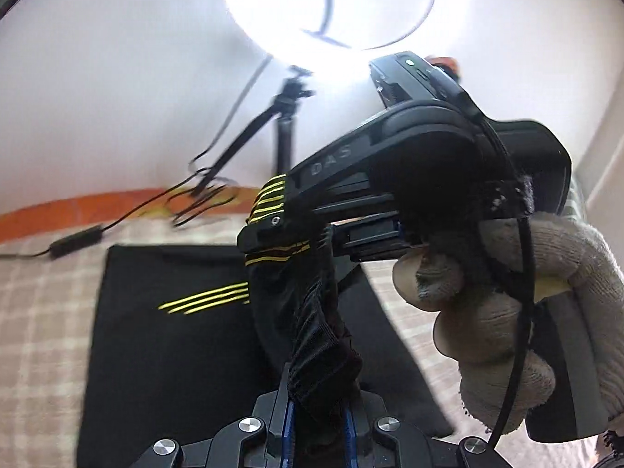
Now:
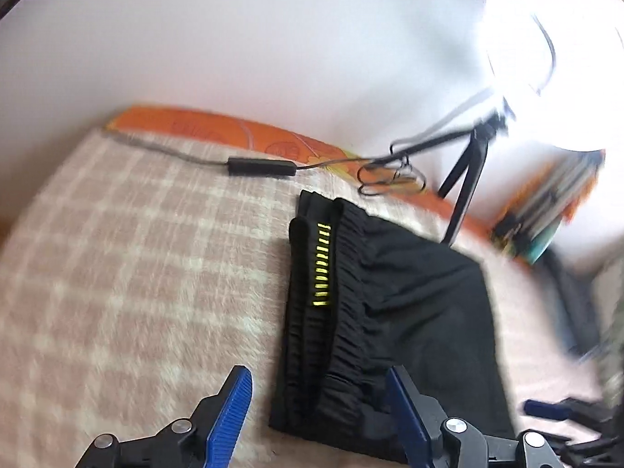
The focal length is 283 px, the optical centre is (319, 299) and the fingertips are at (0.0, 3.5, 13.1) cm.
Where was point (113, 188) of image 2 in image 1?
out of view
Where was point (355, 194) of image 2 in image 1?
[167, 230]
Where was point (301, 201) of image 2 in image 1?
[106, 259]
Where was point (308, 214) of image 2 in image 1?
[107, 270]
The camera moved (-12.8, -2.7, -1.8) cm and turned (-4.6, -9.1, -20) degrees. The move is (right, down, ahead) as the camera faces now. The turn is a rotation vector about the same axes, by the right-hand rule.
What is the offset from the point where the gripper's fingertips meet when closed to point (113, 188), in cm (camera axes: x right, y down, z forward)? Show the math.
Same point in image 1: out of view, so can't triangulate
Estimated depth ≈ 18.8 cm
Right of the camera ≈ -18.3 cm
Down from the camera ≈ -9.8 cm
From the fingertips = (right, down, depth) − fingertips = (-18.3, -9.8, 18.8) − (0.0, 3.5, 13.1) = (-18.3, -13.3, 5.7) cm
Would closing now pinch that exact spot? no
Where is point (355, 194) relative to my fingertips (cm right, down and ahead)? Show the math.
Same point in image 1: (167, 230)
Lens distortion: too large to triangulate
Estimated depth ≈ 31.0 cm
Right of the camera ≈ 4.2 cm
Down from the camera ≈ -12.1 cm
From the fingertips = (right, down, depth) − fingertips = (4.2, -12.1, 31.0) − (0.0, 3.5, 13.1) = (4.2, -15.6, 17.9) cm
Would closing now pinch that exact spot? no
